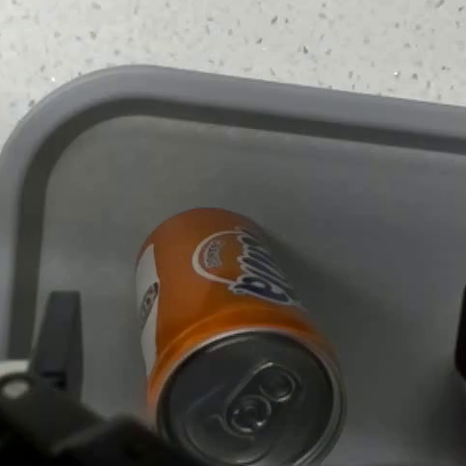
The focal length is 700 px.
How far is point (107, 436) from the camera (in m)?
0.094
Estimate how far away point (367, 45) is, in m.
0.268
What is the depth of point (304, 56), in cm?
26.8
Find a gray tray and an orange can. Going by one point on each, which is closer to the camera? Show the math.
Gray tray: at (416, 199), depth ≈ 28.8 cm
Orange can: at (241, 363), depth ≈ 19.0 cm
Compare the depths: 19.0 < 28.8
Answer: orange can
